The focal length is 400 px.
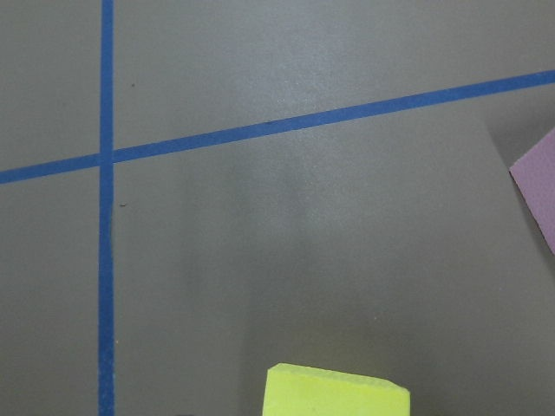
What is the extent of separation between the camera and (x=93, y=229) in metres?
0.266

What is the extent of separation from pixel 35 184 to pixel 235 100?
15.2 centimetres

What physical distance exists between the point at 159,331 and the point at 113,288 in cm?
4.2

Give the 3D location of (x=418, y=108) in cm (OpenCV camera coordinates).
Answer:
(9.6, -6.7, 27.3)

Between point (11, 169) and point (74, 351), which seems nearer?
point (74, 351)

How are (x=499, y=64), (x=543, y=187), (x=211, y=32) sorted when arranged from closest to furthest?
(x=543, y=187), (x=499, y=64), (x=211, y=32)

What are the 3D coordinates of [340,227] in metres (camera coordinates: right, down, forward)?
(0.039, 0.013, 0.252)

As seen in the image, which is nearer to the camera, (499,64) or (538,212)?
(538,212)

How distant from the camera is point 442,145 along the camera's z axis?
26.3cm

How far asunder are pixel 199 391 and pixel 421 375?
0.125m

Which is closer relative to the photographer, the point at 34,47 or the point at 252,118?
the point at 252,118

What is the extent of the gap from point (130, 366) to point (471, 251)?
0.214 metres

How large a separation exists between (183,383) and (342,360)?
92 millimetres

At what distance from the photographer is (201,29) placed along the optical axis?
310 mm

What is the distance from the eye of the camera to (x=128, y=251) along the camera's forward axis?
0.259 meters

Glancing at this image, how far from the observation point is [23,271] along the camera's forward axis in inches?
10.27

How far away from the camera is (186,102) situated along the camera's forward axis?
0.291m

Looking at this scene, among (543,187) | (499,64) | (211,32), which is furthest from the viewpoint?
(211,32)

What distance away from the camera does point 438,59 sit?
28.4 cm

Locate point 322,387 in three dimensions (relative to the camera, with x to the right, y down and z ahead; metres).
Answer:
(0.019, 0.077, 0.169)

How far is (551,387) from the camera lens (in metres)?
0.214

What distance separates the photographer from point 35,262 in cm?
26.2

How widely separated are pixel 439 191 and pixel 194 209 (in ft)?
0.519
